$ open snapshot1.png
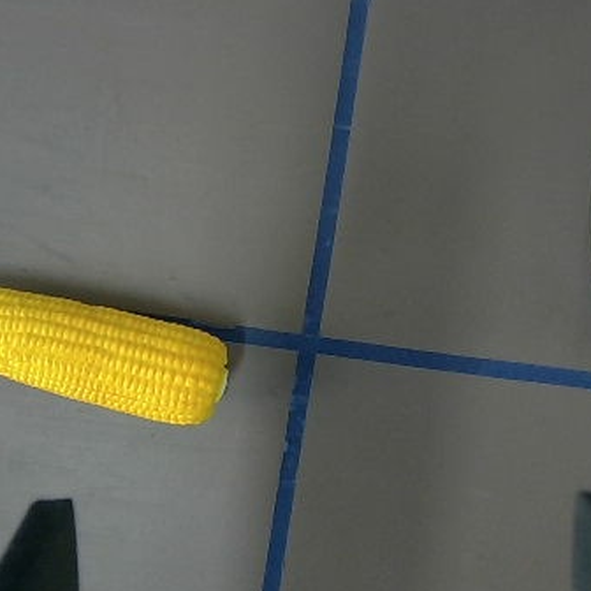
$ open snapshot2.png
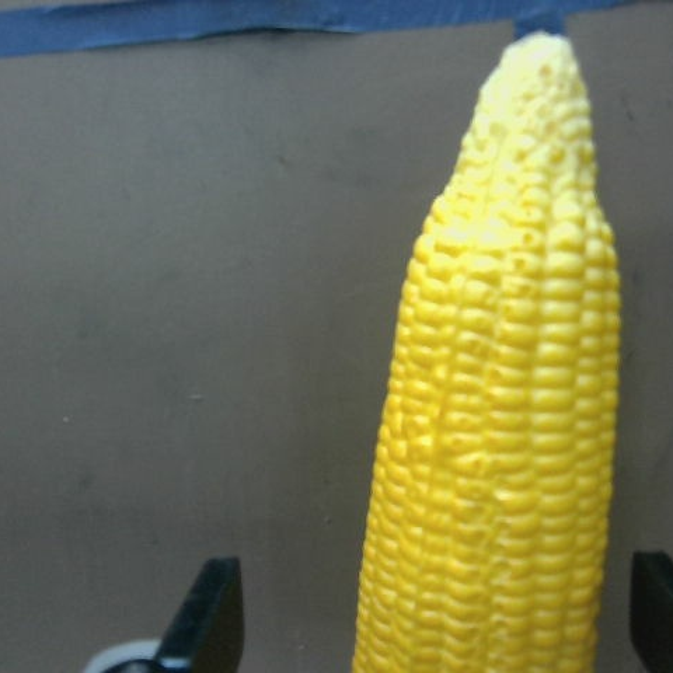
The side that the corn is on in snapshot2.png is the right.
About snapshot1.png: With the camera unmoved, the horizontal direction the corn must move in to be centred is right.
